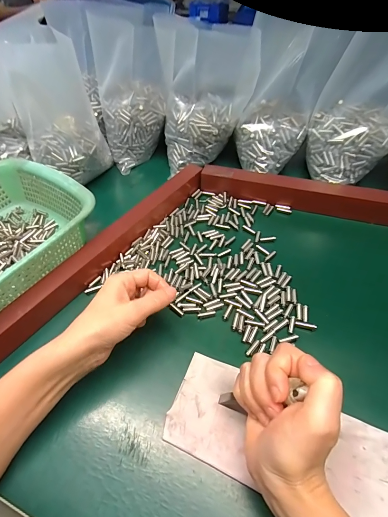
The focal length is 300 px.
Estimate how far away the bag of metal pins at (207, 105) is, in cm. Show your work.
Endpoints: (155, 15), (171, 177)
Actual size ~ 26.1 cm
Size in the image = sqrt((171 - 155)**2 + (177 - 15)**2) = 163 px
Distance from the camera = focal length * actual size / size in the image = 300 * 26.1 / 163 = 48.0 cm
